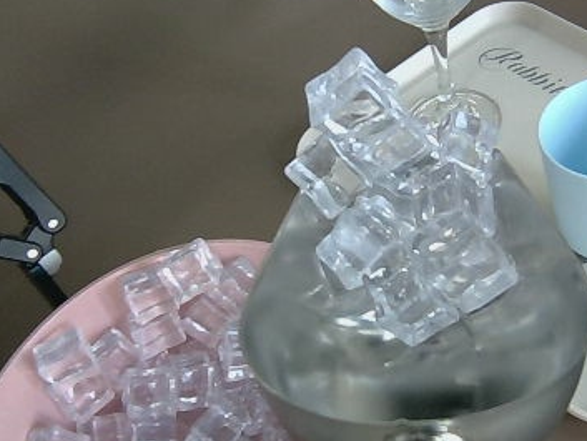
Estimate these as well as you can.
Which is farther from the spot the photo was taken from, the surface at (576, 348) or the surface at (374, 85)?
the surface at (374, 85)
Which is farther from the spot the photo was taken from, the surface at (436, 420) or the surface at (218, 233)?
the surface at (218, 233)
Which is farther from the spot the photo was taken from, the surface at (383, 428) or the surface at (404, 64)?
the surface at (404, 64)
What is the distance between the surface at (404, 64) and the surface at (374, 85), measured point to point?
approx. 397 millimeters
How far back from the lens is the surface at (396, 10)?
approx. 439 millimeters
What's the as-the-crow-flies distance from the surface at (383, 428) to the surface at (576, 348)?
approx. 40 millimeters
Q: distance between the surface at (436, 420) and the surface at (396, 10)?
approx. 344 millimeters
